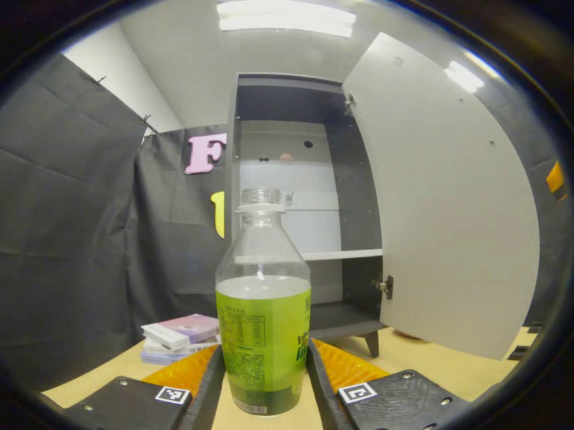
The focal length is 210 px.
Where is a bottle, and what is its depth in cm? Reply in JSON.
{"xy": [261, 277], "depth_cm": 10.6}
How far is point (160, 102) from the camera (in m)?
1.870
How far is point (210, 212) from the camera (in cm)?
106.5
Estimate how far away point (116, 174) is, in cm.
92.5
